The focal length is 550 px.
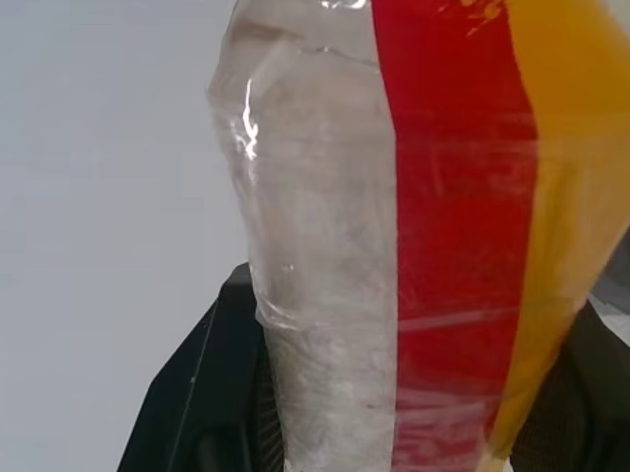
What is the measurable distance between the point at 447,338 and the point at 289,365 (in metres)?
0.020

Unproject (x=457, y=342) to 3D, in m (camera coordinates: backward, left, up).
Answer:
(-0.061, -0.016, -0.012)

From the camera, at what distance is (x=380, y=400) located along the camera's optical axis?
2.59 inches

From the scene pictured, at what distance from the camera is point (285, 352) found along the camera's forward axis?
68 millimetres

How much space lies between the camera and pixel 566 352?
2.46 inches

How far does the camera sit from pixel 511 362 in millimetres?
63

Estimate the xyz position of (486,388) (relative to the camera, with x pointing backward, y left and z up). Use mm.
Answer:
(-64, -20, -18)

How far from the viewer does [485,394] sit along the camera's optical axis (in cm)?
6.5

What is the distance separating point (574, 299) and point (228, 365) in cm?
4.1

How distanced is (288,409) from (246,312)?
0.58 inches

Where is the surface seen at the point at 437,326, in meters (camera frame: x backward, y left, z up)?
(-0.060, -0.014, -0.010)

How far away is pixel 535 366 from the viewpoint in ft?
0.209

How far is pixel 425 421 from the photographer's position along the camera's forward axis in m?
0.067

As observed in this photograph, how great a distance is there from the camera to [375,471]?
0.242 ft

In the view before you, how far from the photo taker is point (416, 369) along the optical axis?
0.205 feet
